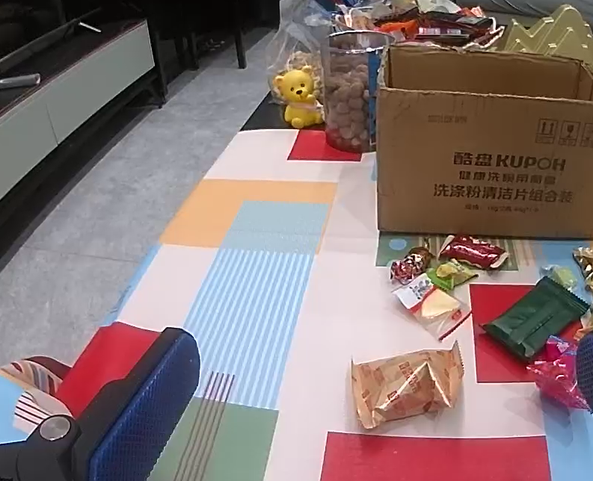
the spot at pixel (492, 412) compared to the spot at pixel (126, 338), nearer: The spot at pixel (492, 412)
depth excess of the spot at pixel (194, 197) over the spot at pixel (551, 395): 25.9 centimetres
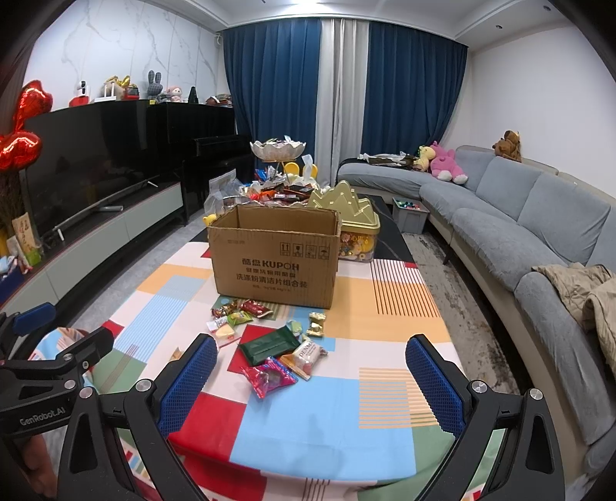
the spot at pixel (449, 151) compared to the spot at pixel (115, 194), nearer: The spot at pixel (115, 194)
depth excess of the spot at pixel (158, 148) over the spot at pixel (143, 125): 23.6 centimetres
